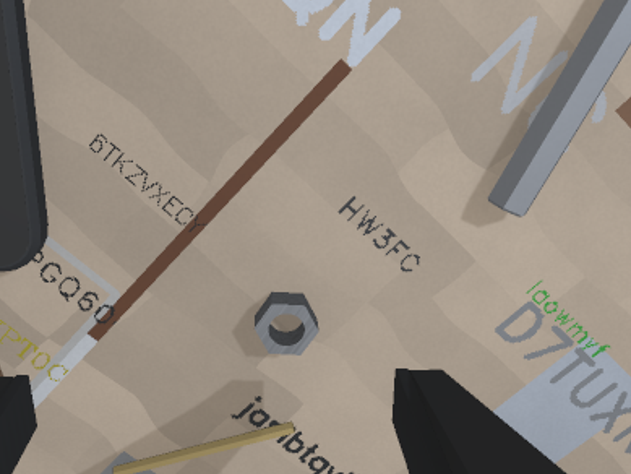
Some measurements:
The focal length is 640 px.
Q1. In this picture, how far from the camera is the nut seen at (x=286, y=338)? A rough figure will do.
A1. Around 15 cm.

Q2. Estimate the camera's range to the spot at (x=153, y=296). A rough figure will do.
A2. 15 cm from the camera.

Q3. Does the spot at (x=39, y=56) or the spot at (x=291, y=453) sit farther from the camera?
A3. Looks like the spot at (x=291, y=453).

